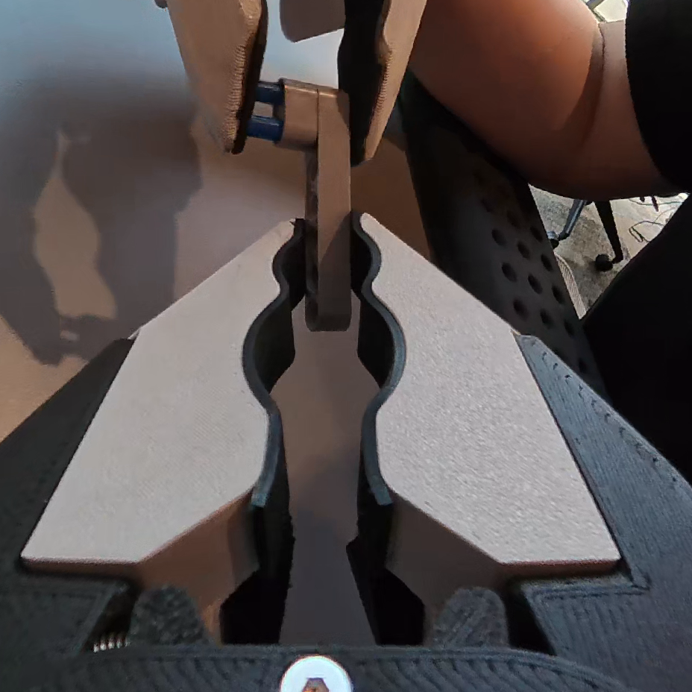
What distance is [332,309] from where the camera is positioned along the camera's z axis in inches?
5.06

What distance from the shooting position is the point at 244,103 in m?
0.116

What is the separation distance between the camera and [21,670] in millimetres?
59

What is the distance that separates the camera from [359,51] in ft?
0.421

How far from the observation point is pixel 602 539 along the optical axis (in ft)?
0.229

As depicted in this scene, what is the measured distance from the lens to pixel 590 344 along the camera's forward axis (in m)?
0.349

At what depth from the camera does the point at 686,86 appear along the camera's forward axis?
293 mm

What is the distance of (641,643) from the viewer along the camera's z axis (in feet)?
0.202

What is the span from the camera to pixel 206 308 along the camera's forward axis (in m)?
0.101
